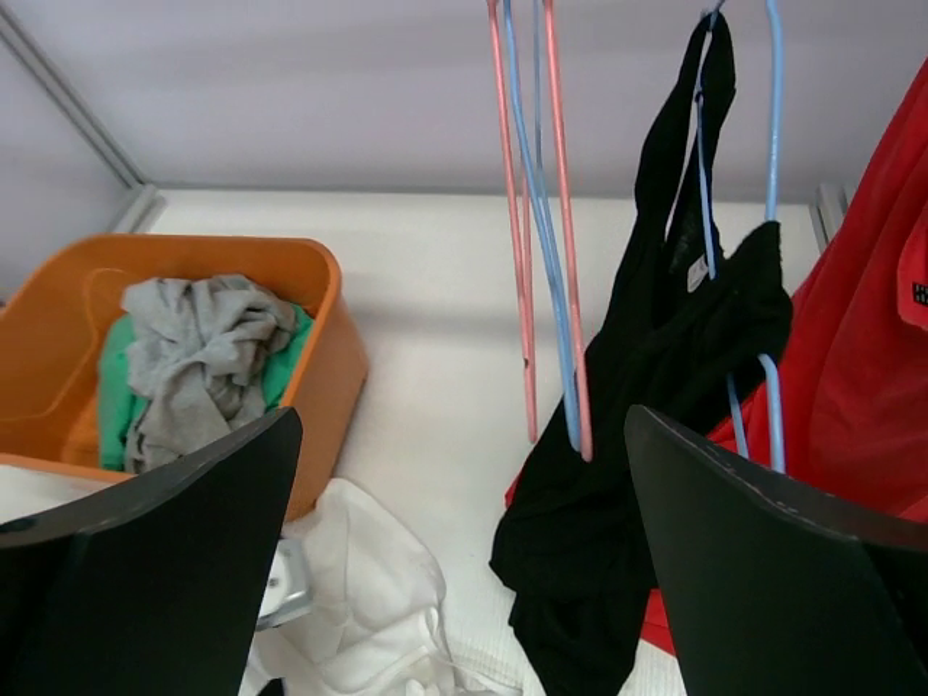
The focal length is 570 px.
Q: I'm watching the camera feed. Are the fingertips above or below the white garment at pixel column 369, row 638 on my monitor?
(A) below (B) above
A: B
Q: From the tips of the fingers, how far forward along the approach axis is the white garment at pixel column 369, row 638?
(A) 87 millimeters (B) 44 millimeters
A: B
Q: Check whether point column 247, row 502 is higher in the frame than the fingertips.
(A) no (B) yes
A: A
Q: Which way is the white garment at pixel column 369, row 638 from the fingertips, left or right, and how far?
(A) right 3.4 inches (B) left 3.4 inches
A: B
